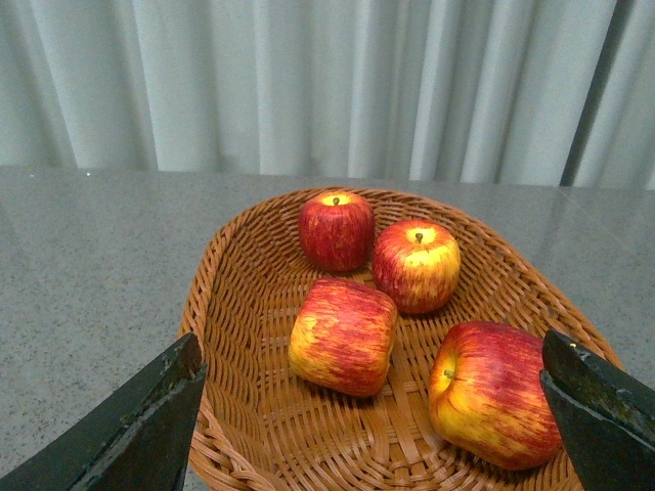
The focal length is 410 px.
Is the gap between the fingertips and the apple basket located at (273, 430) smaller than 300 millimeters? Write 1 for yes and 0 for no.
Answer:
1
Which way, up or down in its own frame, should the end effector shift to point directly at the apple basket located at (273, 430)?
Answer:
down
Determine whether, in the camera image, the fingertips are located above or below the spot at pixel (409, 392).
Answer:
above
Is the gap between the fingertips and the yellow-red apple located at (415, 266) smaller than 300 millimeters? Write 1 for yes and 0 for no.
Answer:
1
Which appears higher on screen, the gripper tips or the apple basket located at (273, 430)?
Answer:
the gripper tips
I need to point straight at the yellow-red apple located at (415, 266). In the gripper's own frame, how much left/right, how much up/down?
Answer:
55 millimeters to the right; 89 millimeters down
